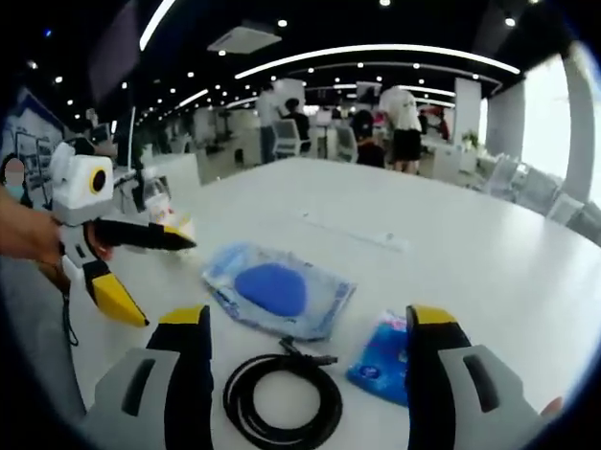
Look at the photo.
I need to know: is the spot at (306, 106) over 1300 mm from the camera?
Yes

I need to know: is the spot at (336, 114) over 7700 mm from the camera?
No

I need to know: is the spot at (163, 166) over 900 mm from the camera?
Yes

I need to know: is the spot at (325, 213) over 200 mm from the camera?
Yes

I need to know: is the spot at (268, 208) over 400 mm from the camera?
Yes

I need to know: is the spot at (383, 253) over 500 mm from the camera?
No

